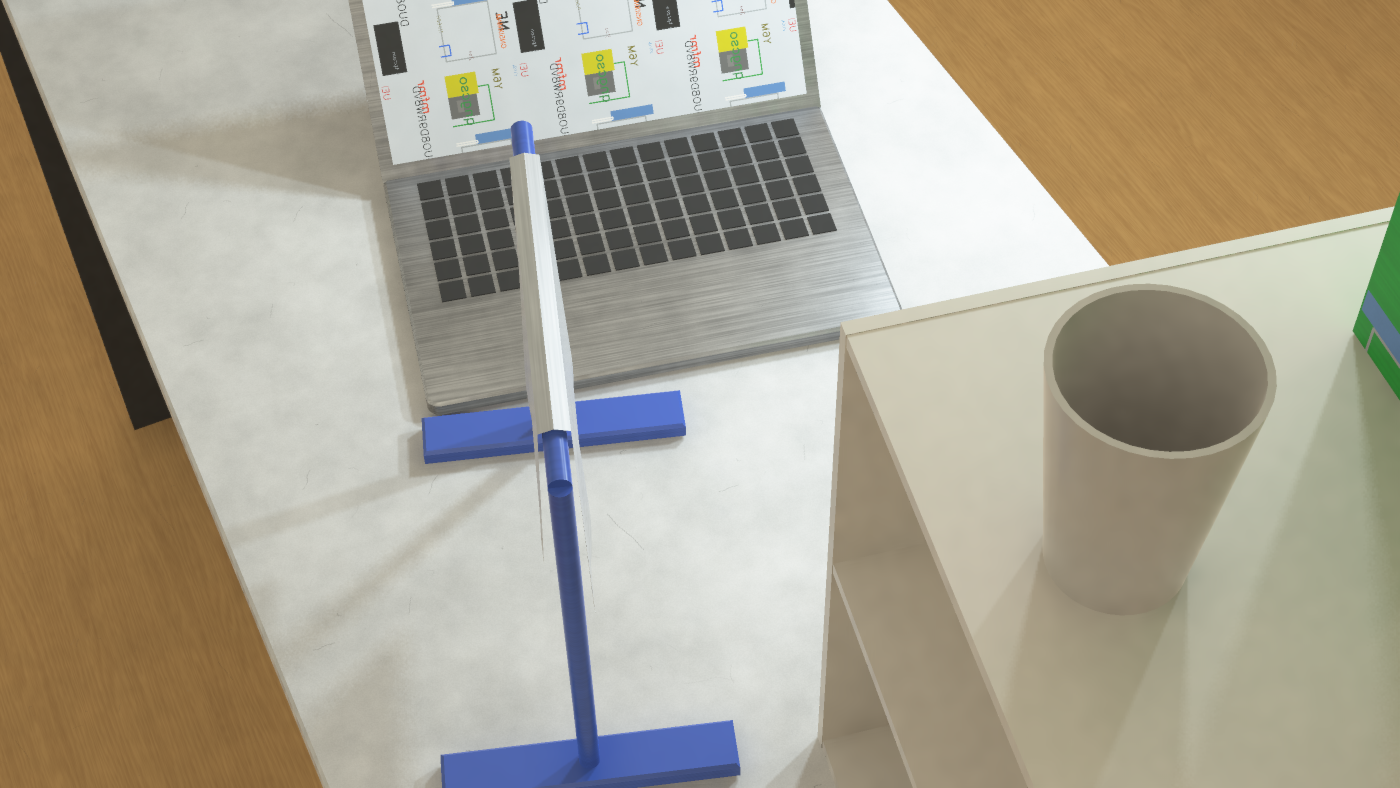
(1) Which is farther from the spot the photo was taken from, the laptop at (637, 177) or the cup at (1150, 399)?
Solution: the laptop
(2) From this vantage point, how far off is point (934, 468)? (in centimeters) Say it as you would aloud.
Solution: eighty-four centimetres
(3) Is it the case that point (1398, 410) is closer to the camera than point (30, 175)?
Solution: yes
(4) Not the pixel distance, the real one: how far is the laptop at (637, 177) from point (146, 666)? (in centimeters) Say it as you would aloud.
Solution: eighty-seven centimetres
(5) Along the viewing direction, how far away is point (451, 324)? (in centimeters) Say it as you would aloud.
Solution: one hundred thirty-three centimetres
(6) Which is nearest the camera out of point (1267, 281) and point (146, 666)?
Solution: point (1267, 281)
